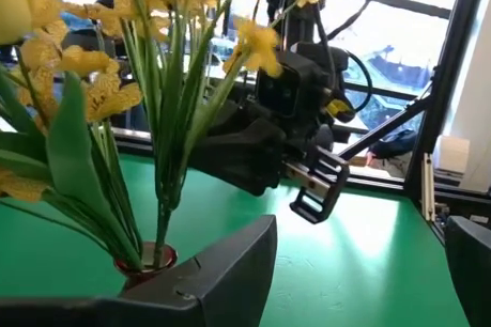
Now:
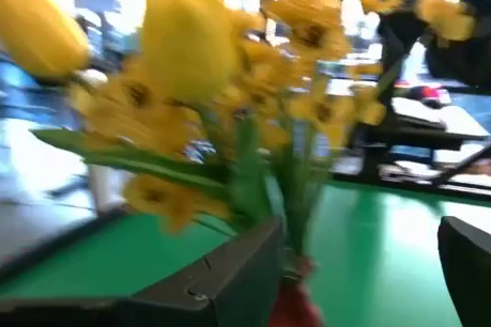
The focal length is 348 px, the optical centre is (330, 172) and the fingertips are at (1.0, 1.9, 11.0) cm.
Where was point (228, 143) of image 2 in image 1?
[42, 110]
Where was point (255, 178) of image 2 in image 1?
[85, 156]
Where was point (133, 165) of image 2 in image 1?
out of view
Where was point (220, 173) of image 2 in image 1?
[39, 148]
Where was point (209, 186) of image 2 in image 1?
[20, 163]
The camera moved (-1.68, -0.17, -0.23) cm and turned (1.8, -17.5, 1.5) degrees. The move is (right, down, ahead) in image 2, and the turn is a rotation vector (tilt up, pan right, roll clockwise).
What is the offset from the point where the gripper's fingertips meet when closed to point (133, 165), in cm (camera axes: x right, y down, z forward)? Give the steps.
Same point in image 1: out of view, so can't triangulate
Depth ≈ 15.8 cm
Right of the camera = (x - centre x) × depth / focal length = (133 - 330) × 15.8 / 348 = -8.9 cm
Down from the camera = (y - centre y) × depth / focal length = (165 - 172) × 15.8 / 348 = -0.3 cm
From the fingertips = (right, down, depth) - fingertips = (-8.9, -0.3, 15.8) - (1.0, 1.9, 11.0) = (-9.9, -2.2, 4.8) cm
Between the fingers? no
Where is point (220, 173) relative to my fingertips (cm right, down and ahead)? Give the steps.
Same point in image 1: (39, 148)
Lens distortion: small, but there's too little parallax to triangulate reliably
Depth ≈ 17.6 cm
Right of the camera = (x - centre x) × depth / focal length = (220 - 330) × 17.6 / 348 = -5.6 cm
Down from the camera = (y - centre y) × depth / focal length = (173 - 172) × 17.6 / 348 = 0.1 cm
From the fingertips = (right, down, depth) - fingertips = (-5.6, 0.1, 17.6) - (1.0, 1.9, 11.0) = (-6.6, -1.8, 6.6) cm
Between the fingers? no
